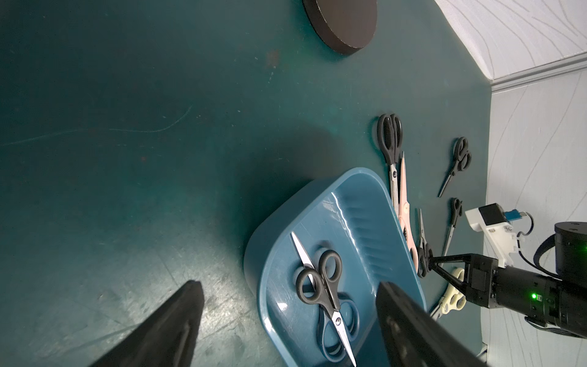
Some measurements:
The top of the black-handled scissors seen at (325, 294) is two centimetres above the table.
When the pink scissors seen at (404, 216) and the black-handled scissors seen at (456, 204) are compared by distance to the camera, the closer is the pink scissors.
